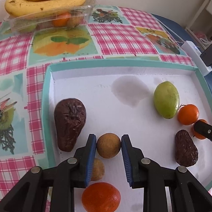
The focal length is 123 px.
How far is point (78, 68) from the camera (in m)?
0.151
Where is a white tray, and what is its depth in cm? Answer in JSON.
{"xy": [85, 76], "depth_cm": 16.6}
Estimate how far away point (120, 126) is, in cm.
15.0
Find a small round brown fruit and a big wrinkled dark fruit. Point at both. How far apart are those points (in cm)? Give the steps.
Small round brown fruit: at (108, 145), depth: about 11.4 cm
Big wrinkled dark fruit: at (69, 123), depth: about 11.2 cm
Offset in the image plane: about 4.3 cm
Depth offset = 11.4 - 11.2 = 0.2 cm
Straight-line distance = sqrt(offset in the image plane^2 + depth offset^2) = sqrt(4.3^2 + 0.2^2) = 4.3 cm
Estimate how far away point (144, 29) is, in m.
0.276
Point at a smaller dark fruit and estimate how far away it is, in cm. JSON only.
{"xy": [185, 148], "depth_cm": 13.1}
